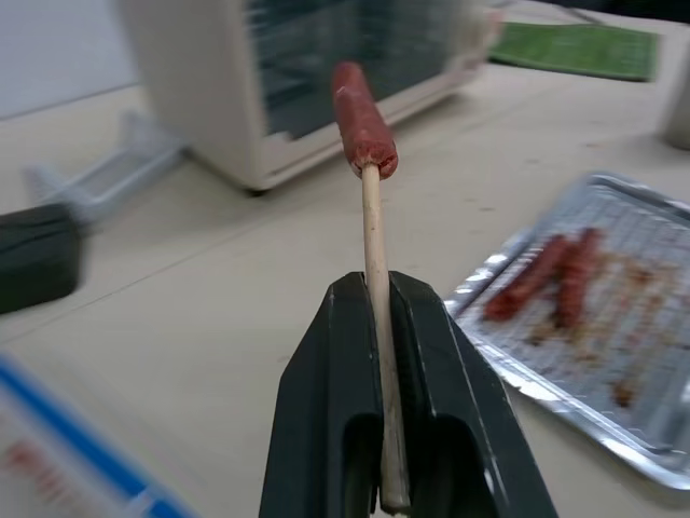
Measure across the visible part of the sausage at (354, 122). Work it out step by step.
Real size ~ 1.5 cm
Edges: (339, 127), (380, 115)
Size in pixels = sqrt((380 - 339)**2 + (127 - 115)**2) = 43 px
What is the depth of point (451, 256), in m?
0.299
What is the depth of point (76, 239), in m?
0.314
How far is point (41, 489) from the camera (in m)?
0.155
